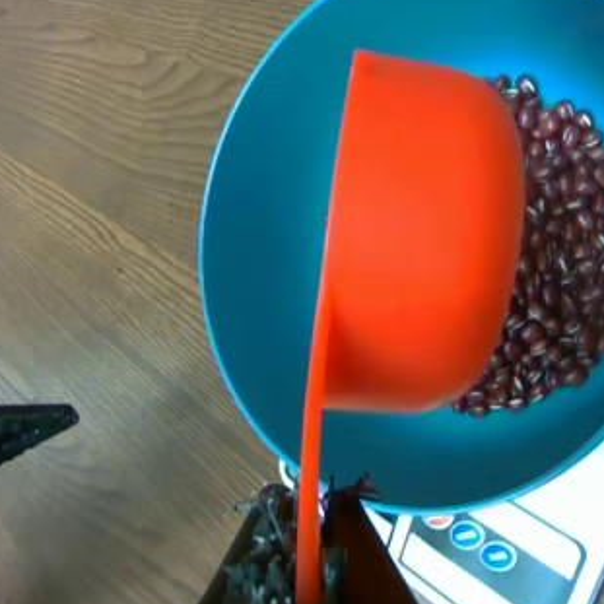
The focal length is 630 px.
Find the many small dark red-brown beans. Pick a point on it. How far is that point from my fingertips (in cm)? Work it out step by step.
Where the fingertips would meet: at (321, 519), depth ≈ 9.5 cm
Many small dark red-brown beans: at (573, 274), depth ≈ 20.6 cm
Ahead = object depth − fingertip depth = 20.6 − 9.5 = 11.1 cm
Right of the fingertips ≈ 8.2 cm
Down from the fingertips ≈ -3.9 cm
Straight-line distance = √(ahead² + right² + down²) = √(11.1² + 8.2² + (-3.9)²) = 14.3 cm
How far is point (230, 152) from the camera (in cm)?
23.5
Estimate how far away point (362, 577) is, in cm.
6.6
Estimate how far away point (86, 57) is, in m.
0.500
